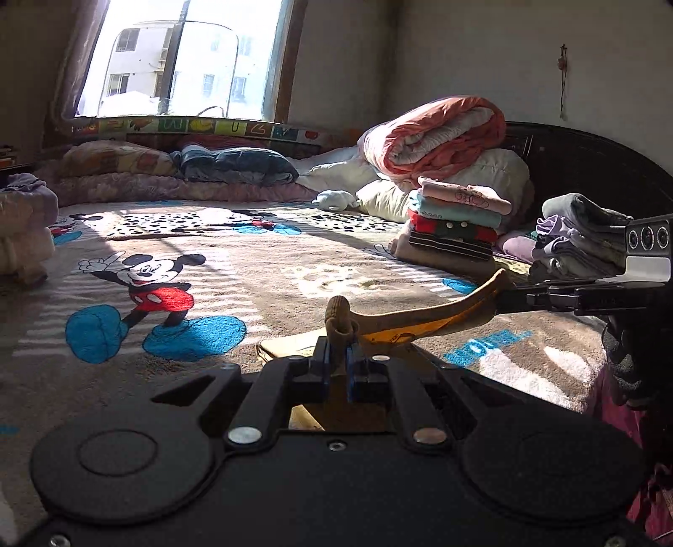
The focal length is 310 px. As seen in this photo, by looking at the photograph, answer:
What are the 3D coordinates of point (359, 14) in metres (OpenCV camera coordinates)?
(0.147, -1.839, 1.685)

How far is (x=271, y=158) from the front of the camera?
1.410 metres

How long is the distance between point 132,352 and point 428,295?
1.421ft

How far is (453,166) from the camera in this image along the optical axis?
106.7 centimetres

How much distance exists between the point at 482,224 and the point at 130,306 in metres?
0.671

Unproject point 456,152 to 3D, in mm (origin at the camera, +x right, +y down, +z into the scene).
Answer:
(449, -455, 1080)

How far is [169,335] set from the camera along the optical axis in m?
0.288

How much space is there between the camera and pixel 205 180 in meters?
1.241

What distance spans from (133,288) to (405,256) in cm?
54.1

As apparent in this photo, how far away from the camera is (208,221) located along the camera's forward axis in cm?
84.3

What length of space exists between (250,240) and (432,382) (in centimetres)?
63.8

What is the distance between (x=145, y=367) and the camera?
0.234m

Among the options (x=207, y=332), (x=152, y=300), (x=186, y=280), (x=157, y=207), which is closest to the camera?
(x=207, y=332)

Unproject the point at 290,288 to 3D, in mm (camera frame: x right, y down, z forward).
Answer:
(-70, 25, 462)

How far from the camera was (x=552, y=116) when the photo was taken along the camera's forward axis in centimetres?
106.0

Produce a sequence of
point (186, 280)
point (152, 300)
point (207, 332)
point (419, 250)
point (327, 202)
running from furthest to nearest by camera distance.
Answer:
point (327, 202) > point (419, 250) > point (186, 280) > point (152, 300) > point (207, 332)

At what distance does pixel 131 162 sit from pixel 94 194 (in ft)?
0.754

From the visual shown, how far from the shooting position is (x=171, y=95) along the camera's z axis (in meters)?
1.454

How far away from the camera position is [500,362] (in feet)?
1.075

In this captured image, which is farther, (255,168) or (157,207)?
(255,168)

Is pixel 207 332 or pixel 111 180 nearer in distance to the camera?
pixel 207 332

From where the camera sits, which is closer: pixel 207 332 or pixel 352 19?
pixel 207 332

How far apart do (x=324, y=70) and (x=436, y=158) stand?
120.5 cm
